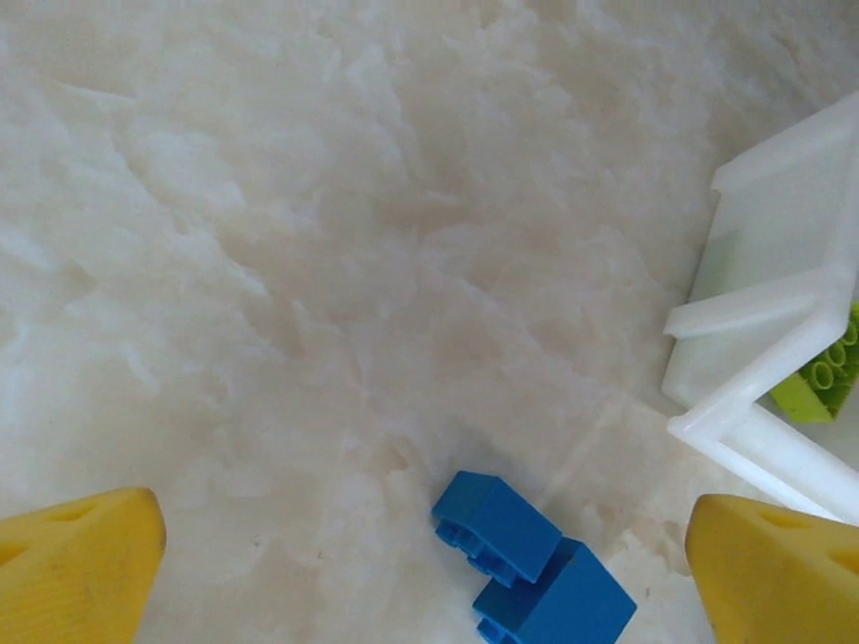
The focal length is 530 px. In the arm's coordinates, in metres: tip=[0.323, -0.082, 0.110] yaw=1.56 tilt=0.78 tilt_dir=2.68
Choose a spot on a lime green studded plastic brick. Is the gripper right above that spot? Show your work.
Lime green studded plastic brick: at (812, 396)
Where the gripper would land: (312, 484)
Gap right in the picture ≈ 0.220 m
Gap up in the picture ≈ 0.036 m
Picture right, in the arm's axes = (cos(yaw), sin(yaw)) = (cos(1.56), sin(1.56)) = (0.011, 1.000)
Picture up, in the arm's axes = (-sin(yaw), cos(yaw)) = (-1.000, 0.011)
Move = gap right × picture right + gap up × picture up = 0.220 × (0.011, 1.000) + 0.036 × (-1.000, 0.011) = (-0.034, 0.220) m
New position = tip + move = (0.323, -0.082) + (-0.034, 0.220) = (0.289, 0.138) m
Distance to move = √((-0.034)² + 0.220²) = 0.223 m
Lined up (within 0.02 m)? 0.223 ≥ 0.02, so no
